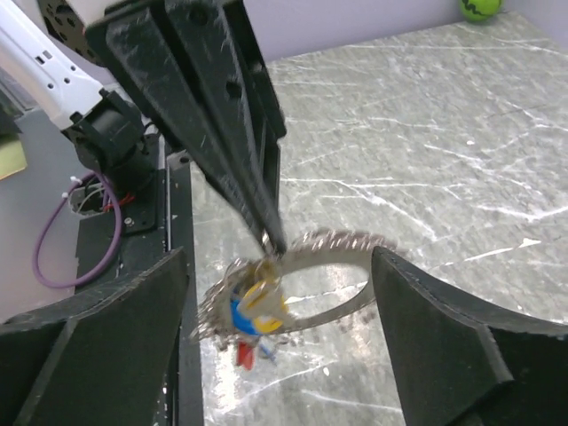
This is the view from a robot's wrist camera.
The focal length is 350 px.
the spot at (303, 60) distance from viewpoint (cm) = 69.9
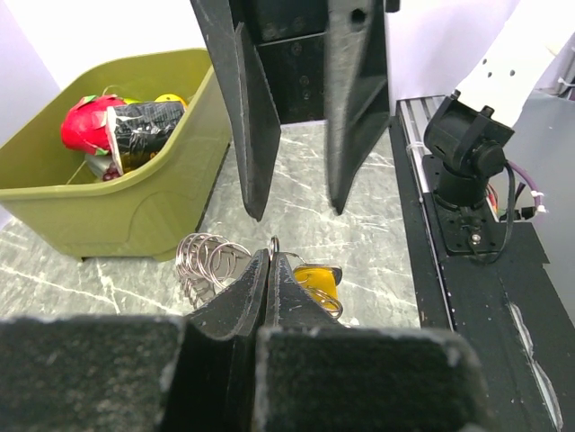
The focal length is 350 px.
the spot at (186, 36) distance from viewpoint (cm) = 65.5
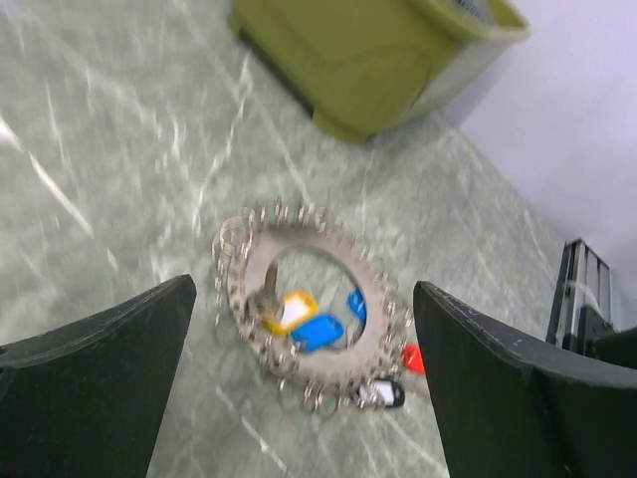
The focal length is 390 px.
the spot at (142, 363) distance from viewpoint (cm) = 10.7
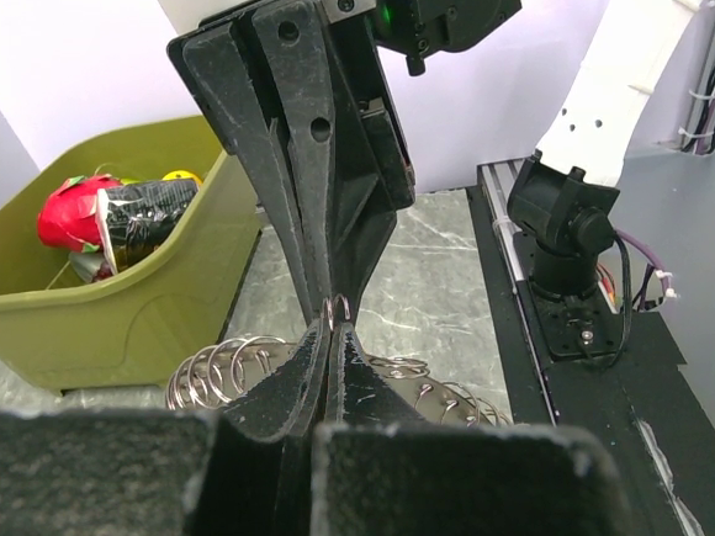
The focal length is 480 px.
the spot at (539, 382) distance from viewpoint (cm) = 45.0
